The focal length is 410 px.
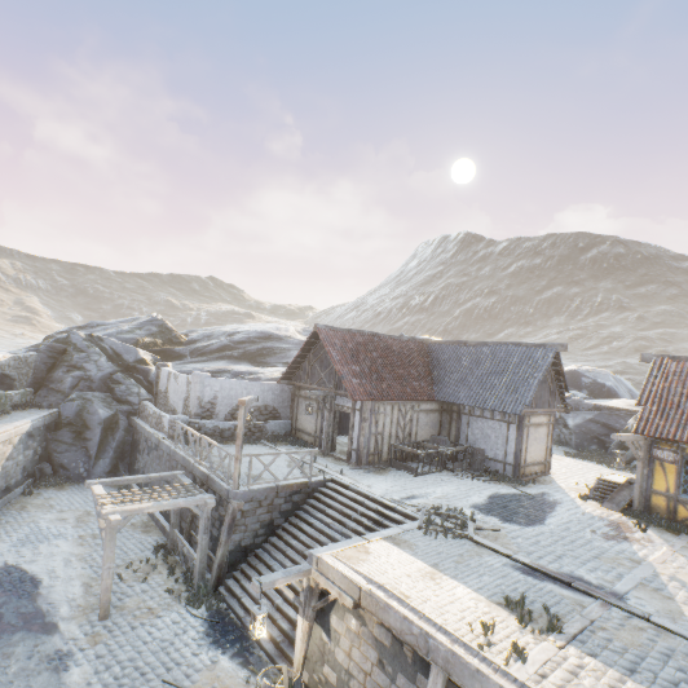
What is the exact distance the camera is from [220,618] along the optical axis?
1171cm

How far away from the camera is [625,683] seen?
641cm

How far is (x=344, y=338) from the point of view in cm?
1988

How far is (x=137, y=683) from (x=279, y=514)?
6067mm

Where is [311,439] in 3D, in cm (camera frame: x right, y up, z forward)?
(-166, -481, 2034)

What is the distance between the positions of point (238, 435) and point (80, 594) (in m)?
6.68

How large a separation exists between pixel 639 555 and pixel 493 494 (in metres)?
4.90

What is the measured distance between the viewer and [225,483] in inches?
546

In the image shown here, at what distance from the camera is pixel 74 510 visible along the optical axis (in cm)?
1797

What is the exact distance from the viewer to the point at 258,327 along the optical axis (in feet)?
129

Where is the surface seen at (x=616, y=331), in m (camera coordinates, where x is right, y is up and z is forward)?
(49.48, 1.86, 76.84)

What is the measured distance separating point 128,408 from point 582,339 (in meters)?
78.5

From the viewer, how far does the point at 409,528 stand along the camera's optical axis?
458 inches

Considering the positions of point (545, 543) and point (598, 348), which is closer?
point (545, 543)

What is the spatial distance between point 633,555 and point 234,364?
27247 mm

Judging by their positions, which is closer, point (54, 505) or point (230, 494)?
point (230, 494)

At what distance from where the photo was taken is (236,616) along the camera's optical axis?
11.8 m

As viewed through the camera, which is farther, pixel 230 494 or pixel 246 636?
pixel 230 494

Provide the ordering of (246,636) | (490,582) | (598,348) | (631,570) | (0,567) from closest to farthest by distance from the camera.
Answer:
(490,582)
(631,570)
(246,636)
(0,567)
(598,348)

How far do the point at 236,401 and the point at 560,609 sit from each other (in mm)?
16090

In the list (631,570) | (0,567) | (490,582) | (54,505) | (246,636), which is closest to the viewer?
(490,582)

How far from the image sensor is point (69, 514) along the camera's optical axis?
1753 centimetres

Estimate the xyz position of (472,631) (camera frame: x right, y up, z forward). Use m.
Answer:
(2.32, -5.22, 7.32)
